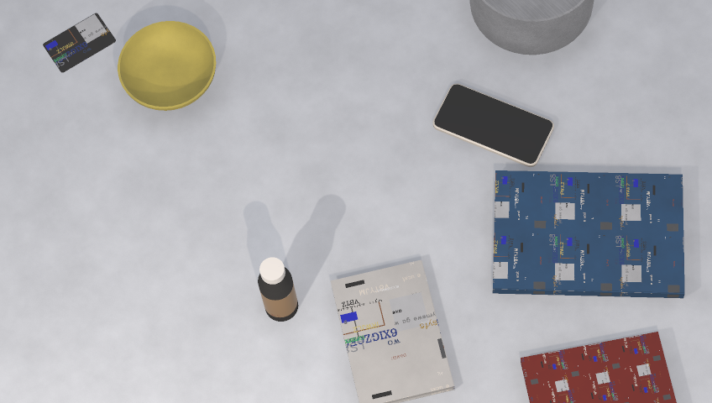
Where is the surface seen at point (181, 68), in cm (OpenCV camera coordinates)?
(-23.2, -17.7, 261.3)

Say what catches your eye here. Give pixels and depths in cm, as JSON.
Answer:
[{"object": "bowl", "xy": [166, 65], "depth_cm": 261.5}, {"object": "bottle", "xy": [277, 290], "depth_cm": 237.4}]

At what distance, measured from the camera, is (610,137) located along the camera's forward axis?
2.539 meters

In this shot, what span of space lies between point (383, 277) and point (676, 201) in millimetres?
383

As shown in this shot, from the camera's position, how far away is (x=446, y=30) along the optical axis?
2.617 m

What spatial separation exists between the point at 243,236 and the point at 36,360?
305mm

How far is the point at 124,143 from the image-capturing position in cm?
257.7

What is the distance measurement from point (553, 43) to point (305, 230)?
41.1cm

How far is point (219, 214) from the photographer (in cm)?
252.7

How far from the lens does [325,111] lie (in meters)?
2.579

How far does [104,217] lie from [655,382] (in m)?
0.734

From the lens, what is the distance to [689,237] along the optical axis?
8.126ft

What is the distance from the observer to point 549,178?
250.3 cm

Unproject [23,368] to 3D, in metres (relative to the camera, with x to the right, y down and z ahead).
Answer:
(-0.417, 0.210, 2.457)

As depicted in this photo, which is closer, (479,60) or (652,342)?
(652,342)

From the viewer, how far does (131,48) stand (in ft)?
8.545

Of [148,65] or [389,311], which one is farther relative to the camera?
[148,65]
